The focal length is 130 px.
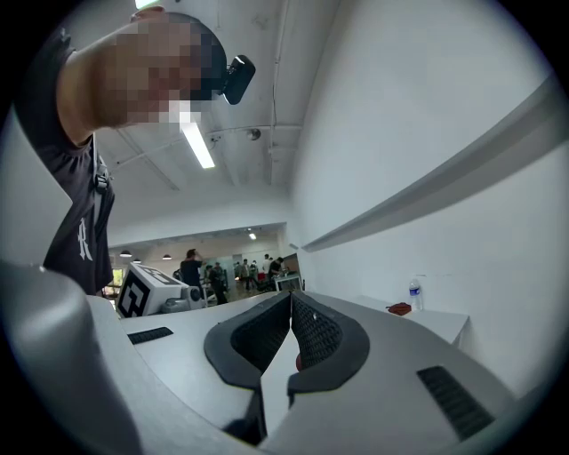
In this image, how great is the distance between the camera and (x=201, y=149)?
132.4 cm

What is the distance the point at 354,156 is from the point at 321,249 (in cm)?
136.3

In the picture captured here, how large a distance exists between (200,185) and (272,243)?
2517mm

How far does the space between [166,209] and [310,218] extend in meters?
2.797

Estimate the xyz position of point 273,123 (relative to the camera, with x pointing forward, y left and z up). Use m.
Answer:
(1.387, 0.159, 1.220)

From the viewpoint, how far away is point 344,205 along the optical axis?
3.148ft

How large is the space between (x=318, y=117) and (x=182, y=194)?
9.132 ft

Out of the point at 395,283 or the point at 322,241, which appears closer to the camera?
the point at 395,283

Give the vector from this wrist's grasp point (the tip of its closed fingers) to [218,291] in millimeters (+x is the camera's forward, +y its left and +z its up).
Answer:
(3272, 1951, -1861)

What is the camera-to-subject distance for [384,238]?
0.758 metres

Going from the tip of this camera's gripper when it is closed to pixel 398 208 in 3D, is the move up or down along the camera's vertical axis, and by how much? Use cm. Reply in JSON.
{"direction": "up", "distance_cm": 14.7}

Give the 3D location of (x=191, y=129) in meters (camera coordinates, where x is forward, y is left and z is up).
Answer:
(1.033, 0.976, 0.988)

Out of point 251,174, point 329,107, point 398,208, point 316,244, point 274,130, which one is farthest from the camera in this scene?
point 251,174

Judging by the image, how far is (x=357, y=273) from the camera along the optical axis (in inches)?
42.77

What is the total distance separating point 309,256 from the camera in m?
2.465

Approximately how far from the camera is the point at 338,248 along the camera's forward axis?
1.388 m

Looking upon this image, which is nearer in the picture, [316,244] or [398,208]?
[398,208]

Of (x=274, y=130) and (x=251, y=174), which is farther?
(x=251, y=174)

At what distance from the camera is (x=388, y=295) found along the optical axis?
29.39 inches

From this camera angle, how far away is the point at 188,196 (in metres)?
2.344

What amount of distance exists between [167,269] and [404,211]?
5.308 m

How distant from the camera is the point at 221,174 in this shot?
2358 millimetres

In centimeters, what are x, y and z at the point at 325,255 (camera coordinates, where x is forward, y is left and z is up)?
(173.2, -52.4, -40.4)

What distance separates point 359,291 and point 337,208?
801mm

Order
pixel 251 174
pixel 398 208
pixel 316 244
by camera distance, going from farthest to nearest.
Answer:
pixel 251 174, pixel 316 244, pixel 398 208

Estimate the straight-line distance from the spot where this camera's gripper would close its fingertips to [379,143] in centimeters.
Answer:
79.2

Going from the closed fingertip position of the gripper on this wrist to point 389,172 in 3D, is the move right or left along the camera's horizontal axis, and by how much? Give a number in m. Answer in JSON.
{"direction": "right", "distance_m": 0.495}
